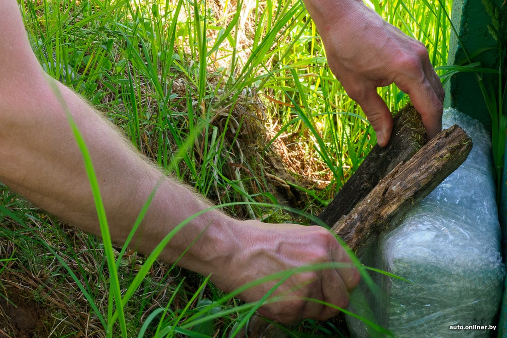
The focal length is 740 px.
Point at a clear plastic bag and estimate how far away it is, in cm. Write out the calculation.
Location: (441, 255)
Edges: (409, 336), (488, 135)
Apparent size = √((488 - 409)² + (336 - 135)²) = 216 px
Real size ≈ 19.0 cm
Distance from the camera = focal length · real size / apparent size = 740 · 19.0 / 216 = 65.1 cm
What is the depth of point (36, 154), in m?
0.54
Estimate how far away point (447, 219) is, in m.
0.66
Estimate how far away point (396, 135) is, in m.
0.72
